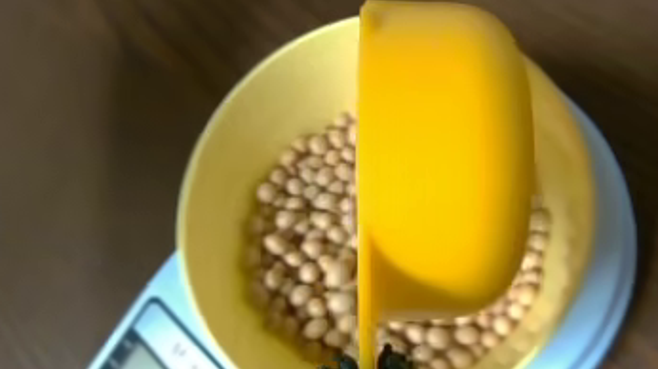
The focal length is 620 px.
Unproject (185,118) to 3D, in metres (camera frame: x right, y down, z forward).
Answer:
(-0.071, -0.033, 0.312)

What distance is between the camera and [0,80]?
36.5 cm

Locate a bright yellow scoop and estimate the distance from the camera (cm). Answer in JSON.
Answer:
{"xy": [445, 145], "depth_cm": 9.9}

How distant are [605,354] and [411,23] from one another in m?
0.162

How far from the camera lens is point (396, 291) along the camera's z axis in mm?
98

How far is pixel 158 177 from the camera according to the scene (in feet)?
1.004

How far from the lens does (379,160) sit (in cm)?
9.8

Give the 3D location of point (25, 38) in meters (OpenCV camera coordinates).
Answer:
(-0.177, -0.085, 0.369)

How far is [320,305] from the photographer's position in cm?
19.8

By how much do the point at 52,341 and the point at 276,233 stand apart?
0.508 feet

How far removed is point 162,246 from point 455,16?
21.6 centimetres

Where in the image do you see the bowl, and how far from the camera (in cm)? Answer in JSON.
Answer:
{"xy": [208, 202], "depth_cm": 19.9}

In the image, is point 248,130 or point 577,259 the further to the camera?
point 248,130

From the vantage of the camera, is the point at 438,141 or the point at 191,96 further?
the point at 191,96

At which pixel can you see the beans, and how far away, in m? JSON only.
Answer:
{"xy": [303, 240], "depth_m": 0.212}

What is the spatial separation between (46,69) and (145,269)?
0.143m

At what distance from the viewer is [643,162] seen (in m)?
0.231

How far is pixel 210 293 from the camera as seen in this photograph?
0.187 m

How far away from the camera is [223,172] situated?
0.203 metres

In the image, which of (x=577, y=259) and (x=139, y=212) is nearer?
(x=577, y=259)
